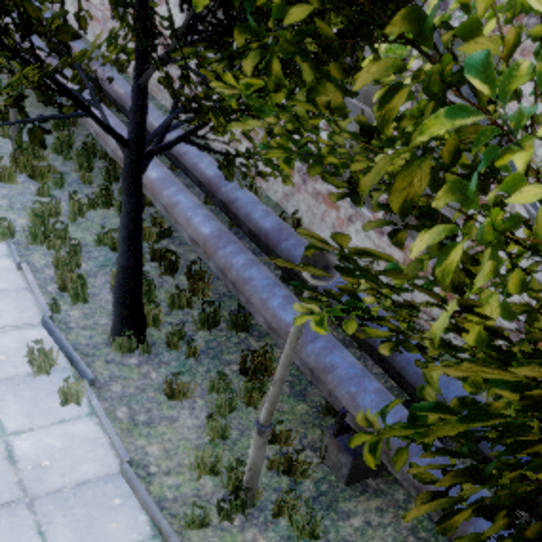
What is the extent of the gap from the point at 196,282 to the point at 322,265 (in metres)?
5.43

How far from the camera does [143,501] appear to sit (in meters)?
6.29

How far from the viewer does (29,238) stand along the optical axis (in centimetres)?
1099

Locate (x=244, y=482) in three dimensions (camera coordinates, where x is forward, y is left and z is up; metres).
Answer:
(6.26, 0.28, -2.27)

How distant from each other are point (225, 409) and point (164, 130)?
11.4 ft

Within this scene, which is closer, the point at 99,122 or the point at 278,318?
the point at 99,122

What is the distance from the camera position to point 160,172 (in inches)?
431

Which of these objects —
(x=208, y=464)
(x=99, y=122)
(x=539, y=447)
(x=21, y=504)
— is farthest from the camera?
(x=99, y=122)

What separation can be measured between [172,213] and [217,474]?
4696 mm

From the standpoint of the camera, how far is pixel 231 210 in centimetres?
1066

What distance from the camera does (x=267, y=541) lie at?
6106mm

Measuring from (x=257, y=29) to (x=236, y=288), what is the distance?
6159 mm

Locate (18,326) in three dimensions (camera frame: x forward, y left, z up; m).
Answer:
(8.83, 3.42, -0.85)

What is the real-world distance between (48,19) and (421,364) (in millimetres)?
6047

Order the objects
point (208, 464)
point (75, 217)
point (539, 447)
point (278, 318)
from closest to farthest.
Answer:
point (539, 447)
point (208, 464)
point (278, 318)
point (75, 217)

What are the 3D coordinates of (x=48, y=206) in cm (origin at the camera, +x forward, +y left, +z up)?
(1150, 379, 98)

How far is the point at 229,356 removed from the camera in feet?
29.0

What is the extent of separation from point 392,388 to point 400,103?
732 centimetres

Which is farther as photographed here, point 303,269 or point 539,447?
point 303,269

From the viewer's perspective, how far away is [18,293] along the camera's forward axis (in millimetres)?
9495

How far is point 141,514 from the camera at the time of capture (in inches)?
246

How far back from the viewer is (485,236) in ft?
6.09

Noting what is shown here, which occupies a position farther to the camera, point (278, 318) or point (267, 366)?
point (267, 366)
